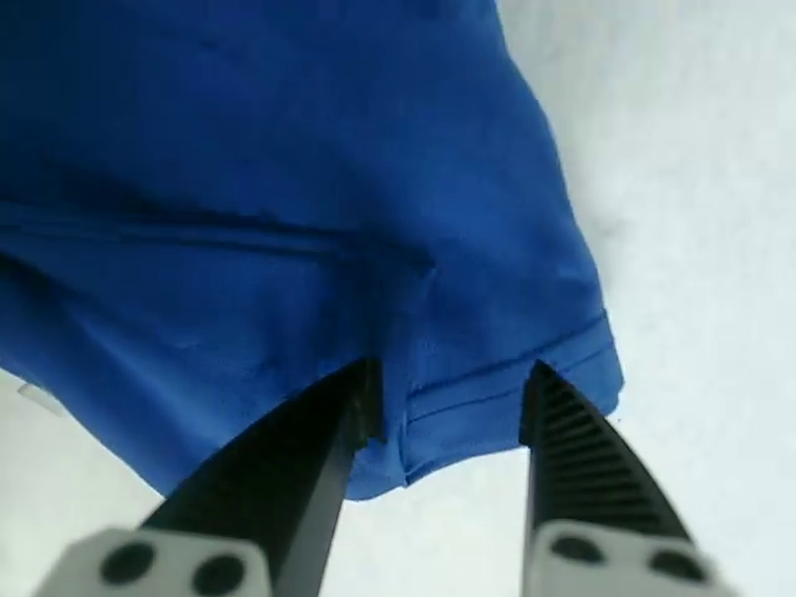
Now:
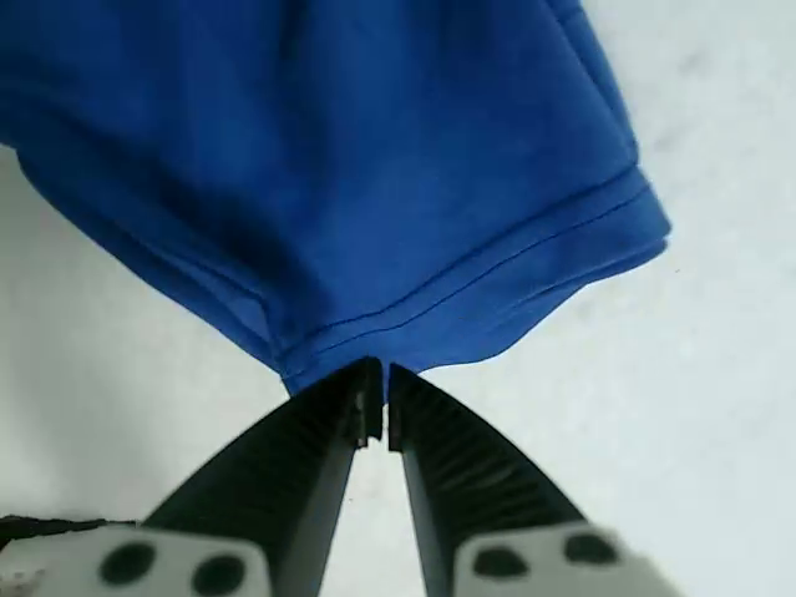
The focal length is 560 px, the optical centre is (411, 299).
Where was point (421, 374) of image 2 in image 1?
hidden
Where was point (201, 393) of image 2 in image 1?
[24, 428]
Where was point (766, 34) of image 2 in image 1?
[684, 216]
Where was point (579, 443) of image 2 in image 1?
[426, 554]
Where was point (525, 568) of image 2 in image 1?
on the gripper
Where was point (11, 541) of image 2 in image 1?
out of view
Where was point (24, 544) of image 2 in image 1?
out of view
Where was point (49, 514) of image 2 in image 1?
out of view
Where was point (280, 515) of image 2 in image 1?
on the gripper
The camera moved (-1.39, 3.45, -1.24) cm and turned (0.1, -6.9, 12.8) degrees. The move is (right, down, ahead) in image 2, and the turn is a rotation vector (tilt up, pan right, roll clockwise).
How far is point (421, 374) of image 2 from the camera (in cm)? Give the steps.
Match in image 1: hidden, so can't triangulate
Depth ~ 21.2 cm
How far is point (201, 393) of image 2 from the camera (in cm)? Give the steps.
Match in image 1: (24, 428)
Lens distortion: small
Corrected for the turn = (24, 428) rotated by (-0.1, 6.9, -12.8) degrees = (150, 490)
Disparity in y = 490 - 393 = 97 px
Pixels from centre = 490 - 299 = 191 px
Depth = (focal length * move down - pixels from centre * move ahead) / disparity = (560 * 3.45 - 191 * (-1.24)) / 97 = (1932 - (-236.84)) / 97 = 2168.84 / 97 = 22.4 cm
